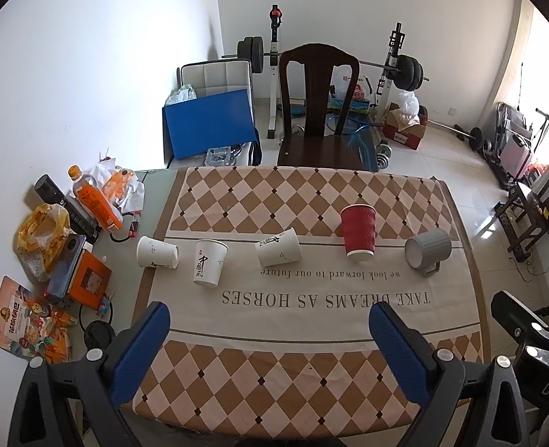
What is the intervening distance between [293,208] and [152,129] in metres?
0.80

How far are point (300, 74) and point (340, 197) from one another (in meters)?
1.96

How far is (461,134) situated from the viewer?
2.18m

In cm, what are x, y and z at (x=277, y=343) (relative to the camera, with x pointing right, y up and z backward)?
(0.8, -23.6, -44.0)

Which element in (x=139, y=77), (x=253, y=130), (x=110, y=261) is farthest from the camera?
(x=253, y=130)

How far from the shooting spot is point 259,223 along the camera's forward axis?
23.61 inches

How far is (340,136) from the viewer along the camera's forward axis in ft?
4.48

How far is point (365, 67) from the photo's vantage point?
73.20 inches

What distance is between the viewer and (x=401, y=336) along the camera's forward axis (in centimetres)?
8.1

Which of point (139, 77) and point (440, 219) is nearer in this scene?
point (440, 219)

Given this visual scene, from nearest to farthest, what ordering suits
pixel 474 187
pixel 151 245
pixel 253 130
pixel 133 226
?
pixel 151 245 → pixel 133 226 → pixel 253 130 → pixel 474 187

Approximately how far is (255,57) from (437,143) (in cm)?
198.8

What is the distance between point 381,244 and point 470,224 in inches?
62.68

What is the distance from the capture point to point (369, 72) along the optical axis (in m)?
1.89

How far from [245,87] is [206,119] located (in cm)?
29.3

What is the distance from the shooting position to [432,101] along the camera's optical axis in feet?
6.66

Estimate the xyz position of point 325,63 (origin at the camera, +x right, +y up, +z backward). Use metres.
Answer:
(0.265, 0.813, -1.028)

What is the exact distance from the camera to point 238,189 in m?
0.66

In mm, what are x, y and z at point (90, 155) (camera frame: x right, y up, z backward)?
(-565, 216, -572)

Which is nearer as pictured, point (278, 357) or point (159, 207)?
point (278, 357)

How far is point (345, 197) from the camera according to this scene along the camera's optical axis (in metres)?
0.65

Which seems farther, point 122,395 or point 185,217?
point 185,217

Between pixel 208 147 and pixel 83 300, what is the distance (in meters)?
0.96
